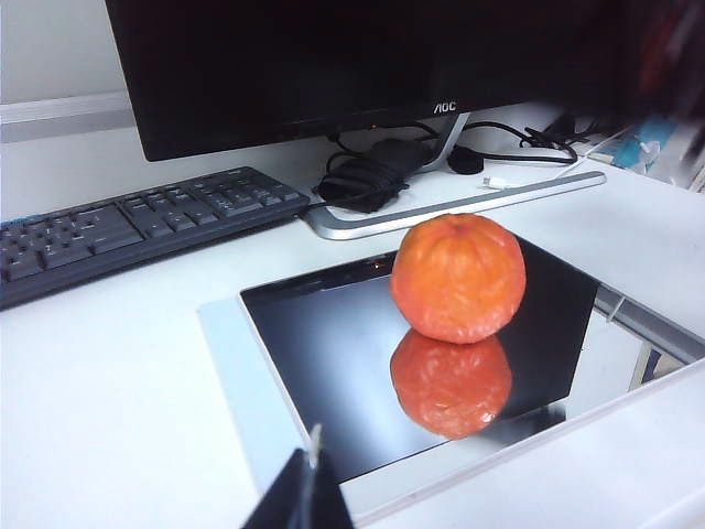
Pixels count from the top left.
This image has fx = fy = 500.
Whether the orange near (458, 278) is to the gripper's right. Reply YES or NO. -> YES.
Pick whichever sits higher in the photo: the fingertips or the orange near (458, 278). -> The orange near (458, 278).
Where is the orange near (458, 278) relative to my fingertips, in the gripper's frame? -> 5.9 cm right, then 5.3 cm down, then 16.2 cm forward.
